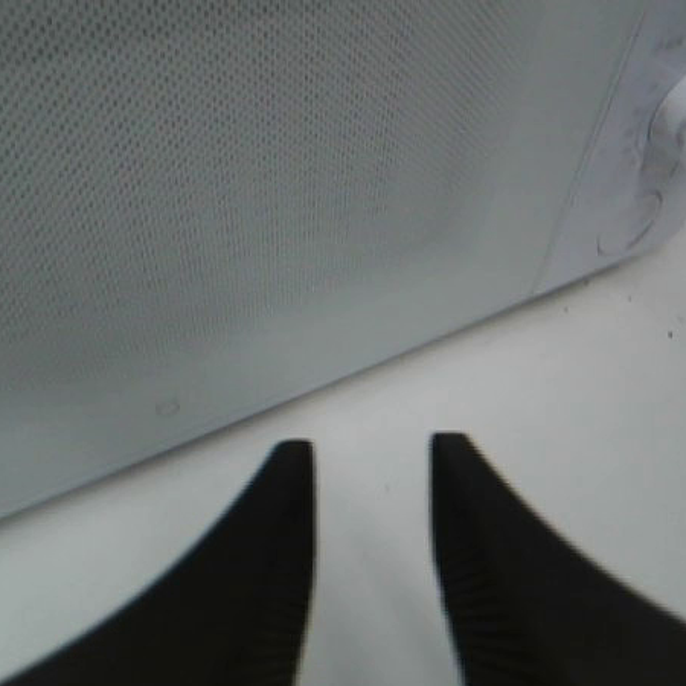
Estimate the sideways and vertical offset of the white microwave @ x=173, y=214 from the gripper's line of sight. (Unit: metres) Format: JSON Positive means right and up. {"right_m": -0.052, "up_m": 0.031}
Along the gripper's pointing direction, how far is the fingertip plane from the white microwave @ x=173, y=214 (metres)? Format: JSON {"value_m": 0.098}
